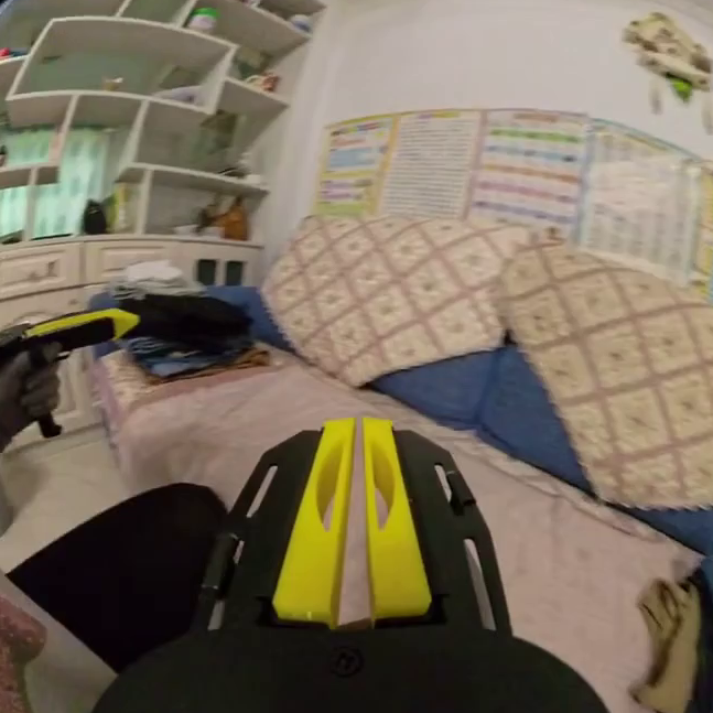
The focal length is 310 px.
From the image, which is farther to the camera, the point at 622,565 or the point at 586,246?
the point at 586,246

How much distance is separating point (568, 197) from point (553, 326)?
2.435ft

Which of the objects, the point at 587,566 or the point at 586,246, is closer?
the point at 587,566

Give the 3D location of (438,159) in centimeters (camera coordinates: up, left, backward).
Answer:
(101.3, -39.1, -140.8)

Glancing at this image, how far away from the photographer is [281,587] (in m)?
0.05

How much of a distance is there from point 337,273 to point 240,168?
49.49 inches

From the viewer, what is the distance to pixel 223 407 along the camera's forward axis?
786 millimetres

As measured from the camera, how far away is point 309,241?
138.8 centimetres

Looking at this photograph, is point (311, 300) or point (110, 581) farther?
point (311, 300)

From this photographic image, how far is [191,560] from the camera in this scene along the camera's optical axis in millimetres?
330

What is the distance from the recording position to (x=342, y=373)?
1.08m

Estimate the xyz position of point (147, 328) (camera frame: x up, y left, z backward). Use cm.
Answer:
(11.1, 63.1, -83.2)

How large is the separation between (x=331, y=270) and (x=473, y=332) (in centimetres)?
61.8

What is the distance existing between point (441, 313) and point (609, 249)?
0.80 meters

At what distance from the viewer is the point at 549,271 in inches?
32.89

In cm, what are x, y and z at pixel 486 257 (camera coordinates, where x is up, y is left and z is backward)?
(33.2, -40.9, -94.2)

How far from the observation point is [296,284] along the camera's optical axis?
1.32m

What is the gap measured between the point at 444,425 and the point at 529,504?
37.5cm

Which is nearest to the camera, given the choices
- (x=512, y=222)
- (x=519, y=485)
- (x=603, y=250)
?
(x=519, y=485)

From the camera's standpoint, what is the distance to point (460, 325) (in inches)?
36.15

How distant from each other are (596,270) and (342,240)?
933mm

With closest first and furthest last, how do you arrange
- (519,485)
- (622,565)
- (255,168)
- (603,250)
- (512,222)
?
(622,565)
(519,485)
(603,250)
(512,222)
(255,168)

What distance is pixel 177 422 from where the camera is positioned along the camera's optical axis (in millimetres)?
678
